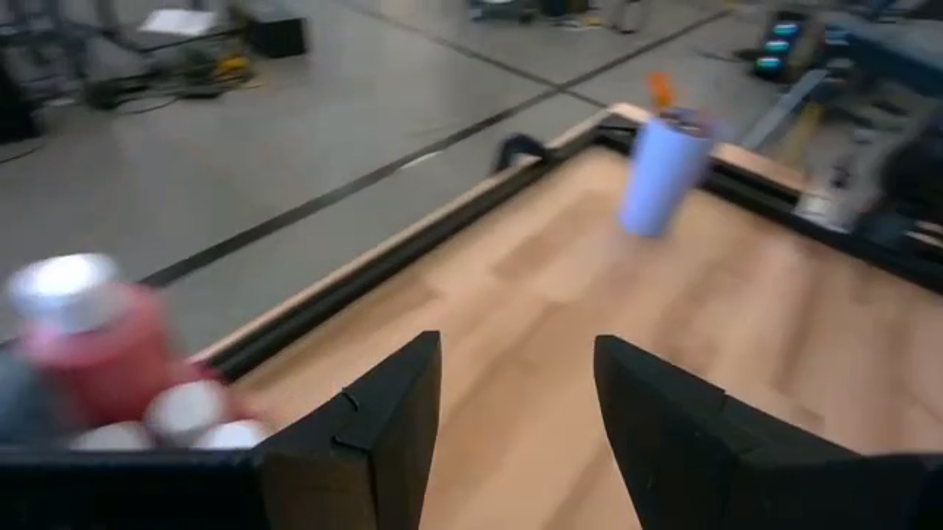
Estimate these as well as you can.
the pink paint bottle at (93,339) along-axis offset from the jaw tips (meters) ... 0.08
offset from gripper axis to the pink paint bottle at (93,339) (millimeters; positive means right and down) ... [-174, 42]
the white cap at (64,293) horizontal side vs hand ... left
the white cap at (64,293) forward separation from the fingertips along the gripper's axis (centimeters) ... 8
